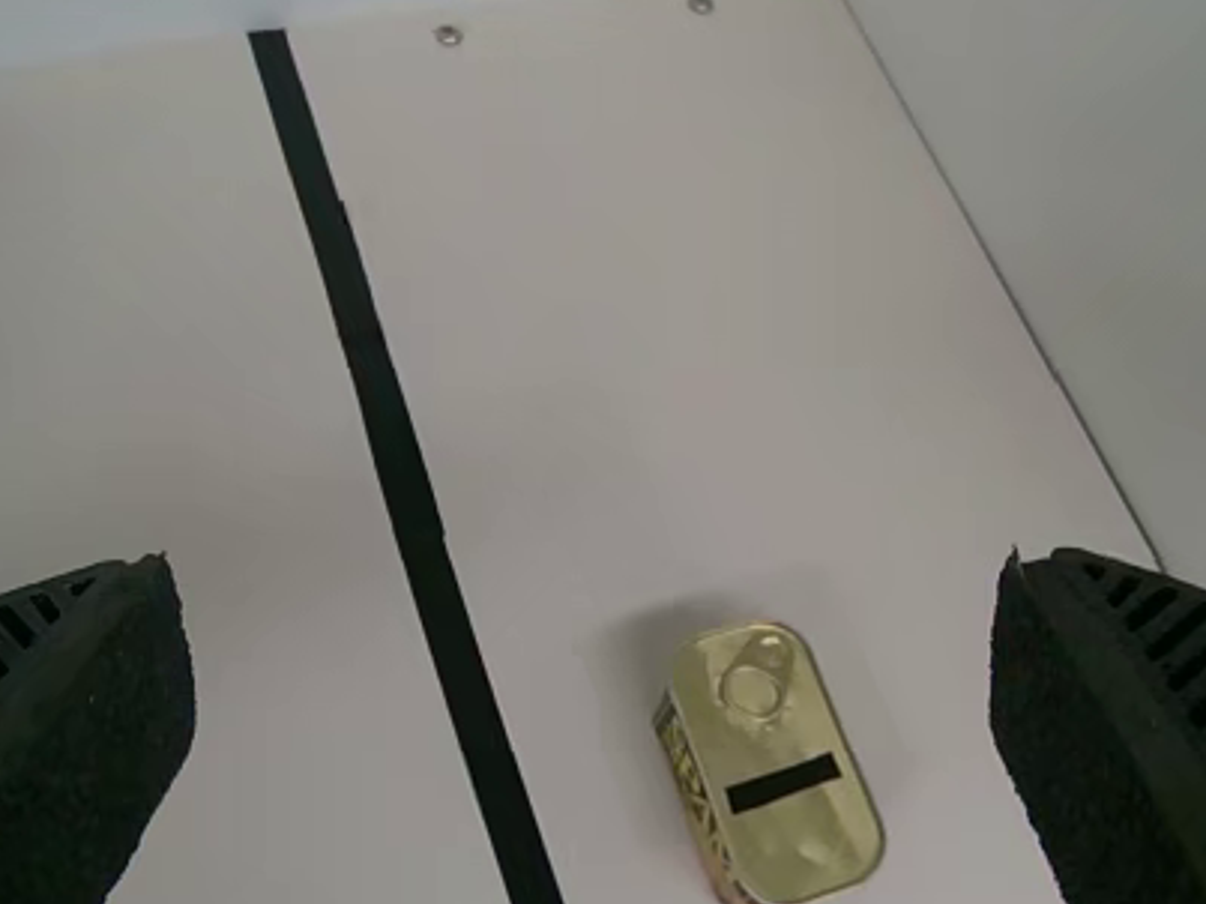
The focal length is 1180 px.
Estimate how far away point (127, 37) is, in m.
0.562
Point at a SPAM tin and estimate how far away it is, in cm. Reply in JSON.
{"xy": [770, 767], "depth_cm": 41.5}
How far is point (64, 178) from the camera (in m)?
0.529
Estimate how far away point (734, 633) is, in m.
0.434
